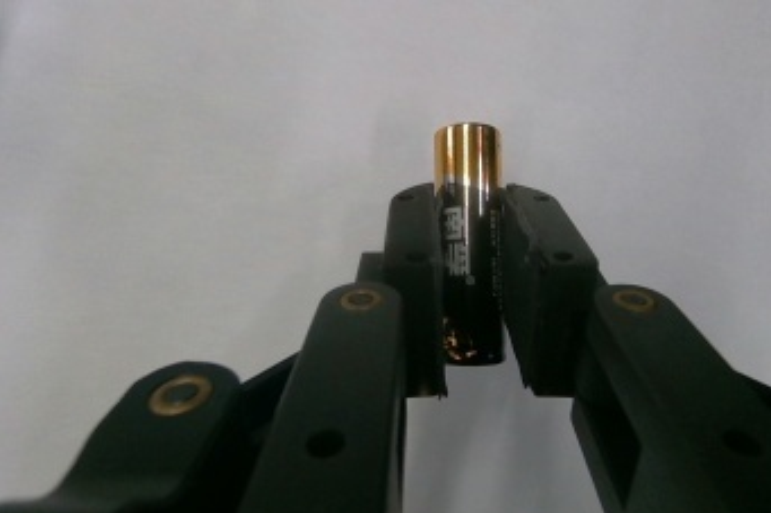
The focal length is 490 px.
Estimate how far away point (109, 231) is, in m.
0.13
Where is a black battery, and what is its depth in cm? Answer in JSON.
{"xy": [469, 242], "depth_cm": 10.8}
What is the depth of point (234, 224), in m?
0.13
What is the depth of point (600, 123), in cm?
14.1
